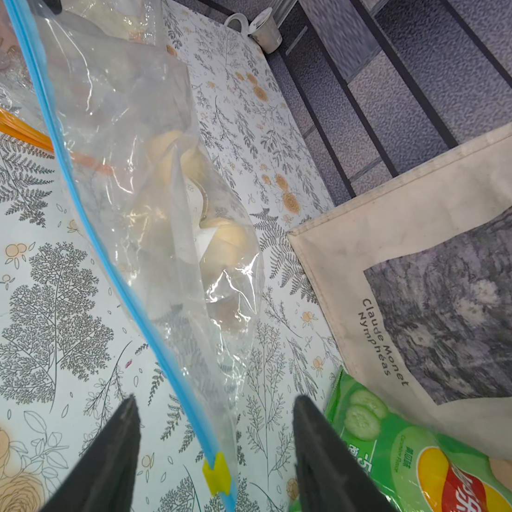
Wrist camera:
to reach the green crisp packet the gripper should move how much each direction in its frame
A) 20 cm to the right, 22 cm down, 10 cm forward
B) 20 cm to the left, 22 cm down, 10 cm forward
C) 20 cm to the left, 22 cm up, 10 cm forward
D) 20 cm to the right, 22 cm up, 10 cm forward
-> A
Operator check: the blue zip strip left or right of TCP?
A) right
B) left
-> B
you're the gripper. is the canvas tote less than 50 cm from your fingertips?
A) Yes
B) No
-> A
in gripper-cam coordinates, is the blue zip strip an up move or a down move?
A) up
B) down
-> A
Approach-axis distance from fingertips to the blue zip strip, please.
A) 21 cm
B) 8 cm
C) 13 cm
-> C
